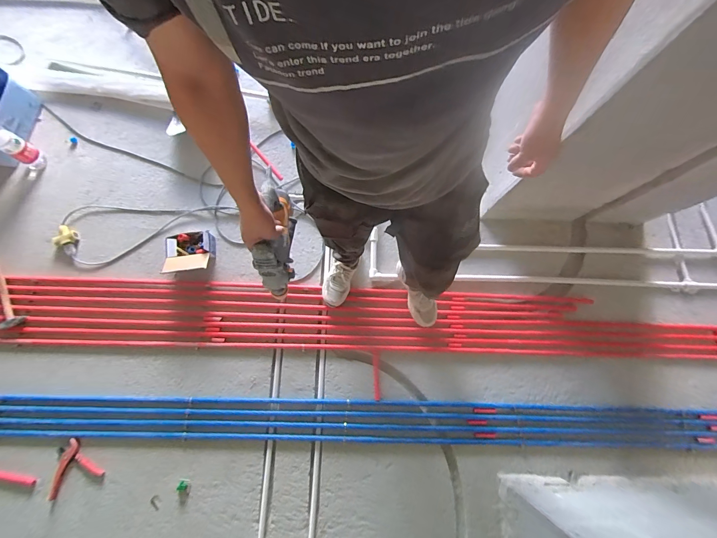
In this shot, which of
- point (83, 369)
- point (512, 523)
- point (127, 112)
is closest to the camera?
point (512, 523)

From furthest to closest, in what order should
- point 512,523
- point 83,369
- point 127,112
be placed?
point 127,112
point 83,369
point 512,523

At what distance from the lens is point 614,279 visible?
1451mm

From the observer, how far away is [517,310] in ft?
4.72

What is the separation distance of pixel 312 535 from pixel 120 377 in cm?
98.8

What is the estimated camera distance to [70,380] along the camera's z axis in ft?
4.23

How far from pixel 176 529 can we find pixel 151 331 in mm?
751

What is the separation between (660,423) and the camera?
51.46 inches

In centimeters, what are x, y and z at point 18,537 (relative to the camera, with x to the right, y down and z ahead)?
(-125.3, 99.0, 116.8)

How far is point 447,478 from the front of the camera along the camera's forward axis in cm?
126.2

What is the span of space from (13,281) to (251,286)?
1.02 m

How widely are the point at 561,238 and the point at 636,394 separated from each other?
0.73 meters

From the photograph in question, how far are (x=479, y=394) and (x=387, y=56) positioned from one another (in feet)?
4.53

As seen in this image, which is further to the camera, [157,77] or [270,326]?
[157,77]

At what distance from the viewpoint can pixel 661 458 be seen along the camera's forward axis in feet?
4.40

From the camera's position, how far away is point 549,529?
0.94 meters

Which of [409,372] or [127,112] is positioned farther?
[127,112]

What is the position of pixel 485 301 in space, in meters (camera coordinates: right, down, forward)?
(0.578, 0.146, 1.437)

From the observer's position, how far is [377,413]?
1.28 metres

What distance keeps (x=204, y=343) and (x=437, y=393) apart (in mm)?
1008

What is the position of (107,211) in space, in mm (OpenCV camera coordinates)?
(-1169, -269, 1474)

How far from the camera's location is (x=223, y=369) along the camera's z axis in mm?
1318
